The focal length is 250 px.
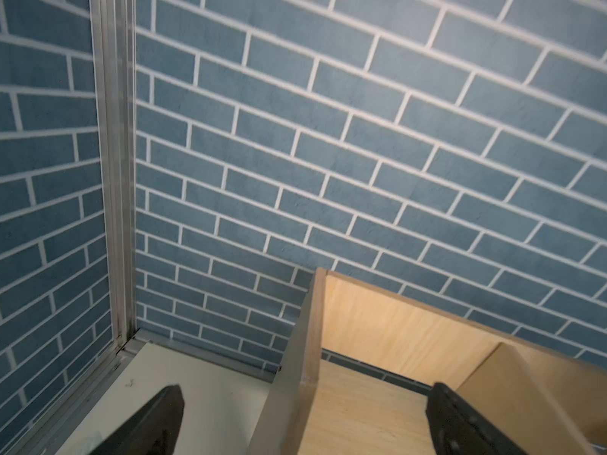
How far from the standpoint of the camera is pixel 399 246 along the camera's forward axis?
0.422 m

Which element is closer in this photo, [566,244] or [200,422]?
[566,244]

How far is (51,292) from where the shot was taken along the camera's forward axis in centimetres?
38.2

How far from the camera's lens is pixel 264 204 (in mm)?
425

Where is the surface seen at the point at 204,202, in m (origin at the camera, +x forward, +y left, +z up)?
(0.438, 0.169, 0.038)

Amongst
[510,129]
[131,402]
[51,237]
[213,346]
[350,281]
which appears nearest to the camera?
[350,281]

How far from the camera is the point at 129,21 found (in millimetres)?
348

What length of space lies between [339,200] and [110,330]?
54.2cm

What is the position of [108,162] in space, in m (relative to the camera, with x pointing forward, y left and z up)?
(0.403, 0.303, 0.095)

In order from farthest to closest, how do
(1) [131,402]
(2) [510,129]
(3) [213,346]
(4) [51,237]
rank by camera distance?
(3) [213,346] > (1) [131,402] > (4) [51,237] > (2) [510,129]

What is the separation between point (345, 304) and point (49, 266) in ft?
1.391

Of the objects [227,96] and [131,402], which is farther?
[131,402]

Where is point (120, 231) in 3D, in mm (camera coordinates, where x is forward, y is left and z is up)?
(455, 323, -7)

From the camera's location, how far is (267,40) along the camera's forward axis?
1.110 ft

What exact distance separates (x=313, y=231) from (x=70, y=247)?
0.377m

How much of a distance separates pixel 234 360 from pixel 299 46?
57.7cm

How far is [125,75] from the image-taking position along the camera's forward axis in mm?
372

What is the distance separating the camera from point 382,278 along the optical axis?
17.64 inches

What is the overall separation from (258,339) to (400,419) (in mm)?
339

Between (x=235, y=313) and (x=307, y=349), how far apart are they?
1.289ft

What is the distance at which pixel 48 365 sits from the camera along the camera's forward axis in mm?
413

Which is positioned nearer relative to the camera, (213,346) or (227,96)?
(227,96)

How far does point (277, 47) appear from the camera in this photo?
0.340m
